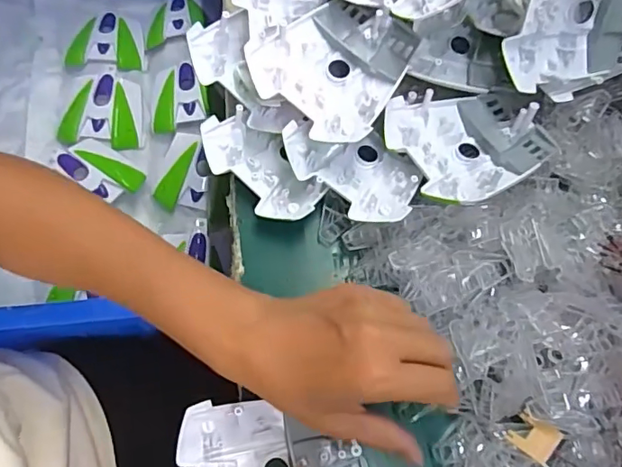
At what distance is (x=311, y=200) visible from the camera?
365 mm

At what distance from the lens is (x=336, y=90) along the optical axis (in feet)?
1.21

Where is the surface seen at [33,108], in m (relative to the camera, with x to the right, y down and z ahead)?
(-0.327, -0.147, 0.605)

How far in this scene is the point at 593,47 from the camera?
1.213 feet

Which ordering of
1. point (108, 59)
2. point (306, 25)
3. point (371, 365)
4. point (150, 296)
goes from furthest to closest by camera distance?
point (108, 59)
point (306, 25)
point (150, 296)
point (371, 365)

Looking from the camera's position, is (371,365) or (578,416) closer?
(371,365)

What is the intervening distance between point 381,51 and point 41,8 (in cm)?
52.2

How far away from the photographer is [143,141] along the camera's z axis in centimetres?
61.4

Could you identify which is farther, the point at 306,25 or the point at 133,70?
the point at 133,70

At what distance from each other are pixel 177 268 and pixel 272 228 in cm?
10.3

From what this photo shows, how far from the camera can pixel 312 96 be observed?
0.36 metres

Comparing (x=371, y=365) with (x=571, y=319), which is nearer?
(x=371, y=365)

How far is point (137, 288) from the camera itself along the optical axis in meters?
0.30

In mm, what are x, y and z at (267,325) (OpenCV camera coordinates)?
(-24, 52, 287)

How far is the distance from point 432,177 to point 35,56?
1.798 ft

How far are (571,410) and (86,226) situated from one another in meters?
0.32

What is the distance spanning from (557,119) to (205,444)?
13.34 inches

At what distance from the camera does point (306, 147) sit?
0.37m

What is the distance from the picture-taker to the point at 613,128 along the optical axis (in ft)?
1.25

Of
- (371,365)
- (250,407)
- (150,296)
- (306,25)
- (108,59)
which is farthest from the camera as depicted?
(108,59)

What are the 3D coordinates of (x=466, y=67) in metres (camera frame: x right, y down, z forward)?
(0.123, -0.132, 0.405)

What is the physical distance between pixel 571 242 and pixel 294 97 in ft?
0.69

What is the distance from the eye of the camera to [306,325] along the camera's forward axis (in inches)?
11.16
